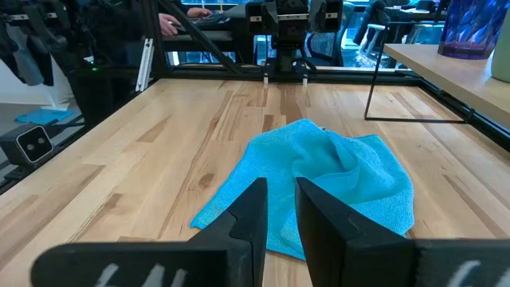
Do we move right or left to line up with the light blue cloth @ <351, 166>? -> right
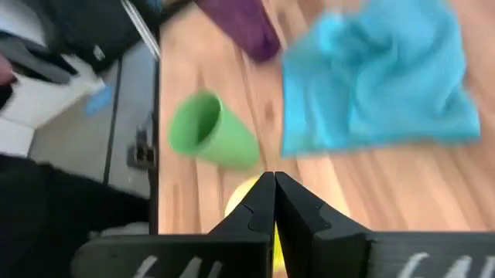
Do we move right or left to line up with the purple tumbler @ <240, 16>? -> left
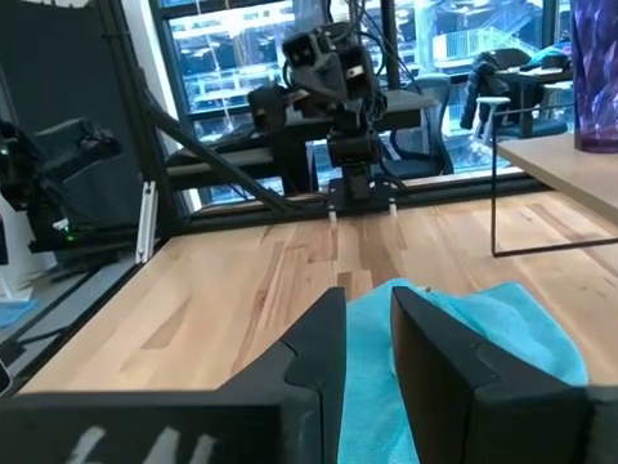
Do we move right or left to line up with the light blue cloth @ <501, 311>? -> right
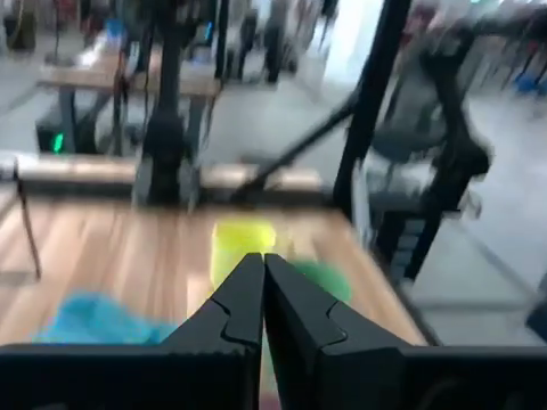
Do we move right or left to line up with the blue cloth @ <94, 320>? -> left
